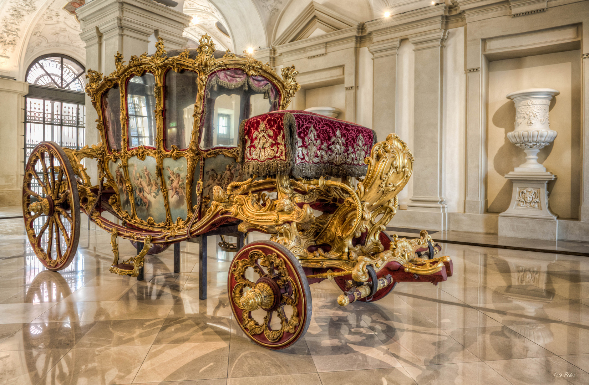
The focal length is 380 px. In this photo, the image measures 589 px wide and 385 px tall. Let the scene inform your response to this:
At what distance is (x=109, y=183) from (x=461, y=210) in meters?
5.88

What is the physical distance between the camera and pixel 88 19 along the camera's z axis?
6.96 meters

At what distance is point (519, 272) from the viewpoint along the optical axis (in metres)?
3.83

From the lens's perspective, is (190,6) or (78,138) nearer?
(190,6)

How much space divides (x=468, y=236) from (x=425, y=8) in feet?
13.9

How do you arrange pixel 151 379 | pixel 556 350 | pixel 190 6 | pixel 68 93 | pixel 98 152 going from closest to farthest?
pixel 151 379 < pixel 556 350 < pixel 98 152 < pixel 190 6 < pixel 68 93

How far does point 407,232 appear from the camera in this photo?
21.2ft

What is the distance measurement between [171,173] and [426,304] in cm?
219

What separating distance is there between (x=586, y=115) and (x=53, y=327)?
707 cm

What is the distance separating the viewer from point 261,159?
2.25m

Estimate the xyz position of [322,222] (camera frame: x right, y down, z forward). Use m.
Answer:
(0.18, 0.20, 2.52)

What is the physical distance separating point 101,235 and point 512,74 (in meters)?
7.50

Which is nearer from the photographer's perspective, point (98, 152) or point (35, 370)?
point (35, 370)

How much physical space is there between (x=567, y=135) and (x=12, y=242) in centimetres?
867

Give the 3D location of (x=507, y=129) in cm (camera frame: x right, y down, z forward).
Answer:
(379, -111, 682)

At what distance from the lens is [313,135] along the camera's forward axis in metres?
2.30

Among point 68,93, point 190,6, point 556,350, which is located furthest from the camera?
point 68,93

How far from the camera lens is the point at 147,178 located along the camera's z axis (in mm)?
3143

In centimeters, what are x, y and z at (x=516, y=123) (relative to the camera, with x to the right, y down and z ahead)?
(365, -113, 630)

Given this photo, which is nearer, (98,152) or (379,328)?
(379,328)

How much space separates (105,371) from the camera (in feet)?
5.95

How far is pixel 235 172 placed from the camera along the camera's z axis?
2.91m

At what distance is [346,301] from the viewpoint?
1.86 meters
